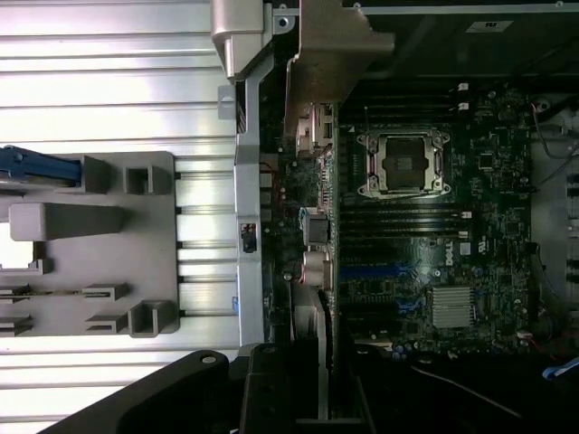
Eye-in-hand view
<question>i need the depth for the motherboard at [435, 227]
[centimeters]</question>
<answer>38.8</answer>
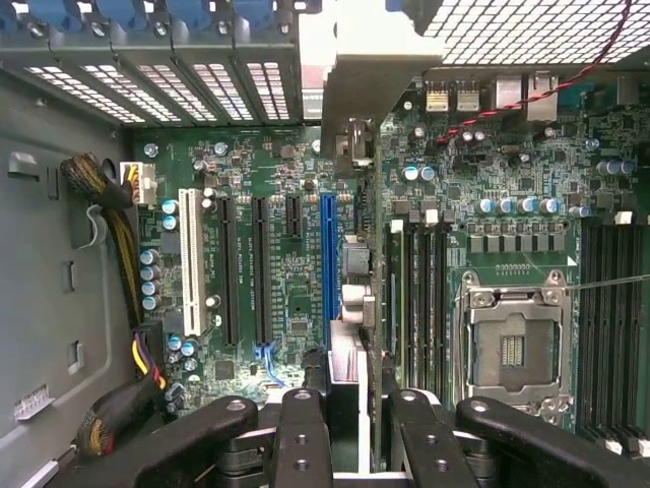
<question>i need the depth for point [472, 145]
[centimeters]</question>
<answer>24.0</answer>
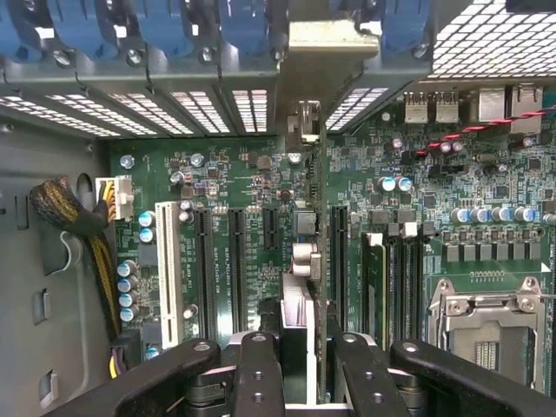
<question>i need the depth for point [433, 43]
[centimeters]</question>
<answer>9.8</answer>
